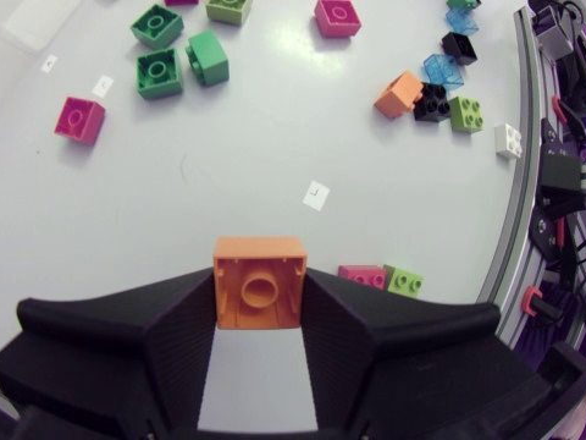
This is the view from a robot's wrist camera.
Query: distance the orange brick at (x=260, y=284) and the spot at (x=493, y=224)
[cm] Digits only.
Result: 27.8
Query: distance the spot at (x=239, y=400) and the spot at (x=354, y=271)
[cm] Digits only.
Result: 14.7
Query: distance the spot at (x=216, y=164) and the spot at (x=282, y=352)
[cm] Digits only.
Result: 15.5
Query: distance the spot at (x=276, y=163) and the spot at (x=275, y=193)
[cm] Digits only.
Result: 2.3
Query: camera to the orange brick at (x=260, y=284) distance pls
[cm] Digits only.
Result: 10.0
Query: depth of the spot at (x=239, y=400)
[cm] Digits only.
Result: 20.1
